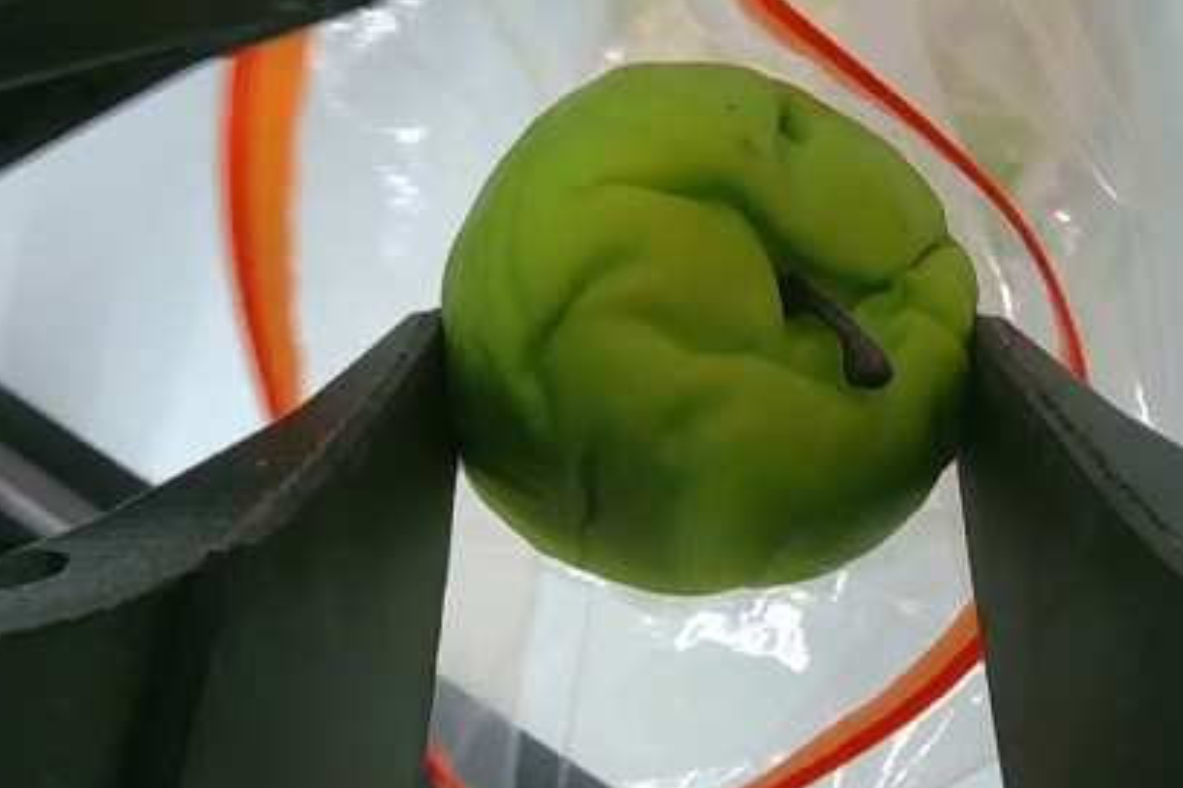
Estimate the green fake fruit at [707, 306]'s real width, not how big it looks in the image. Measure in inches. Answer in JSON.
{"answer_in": 2.5}
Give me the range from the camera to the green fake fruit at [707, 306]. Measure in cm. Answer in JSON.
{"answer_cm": 12.3}
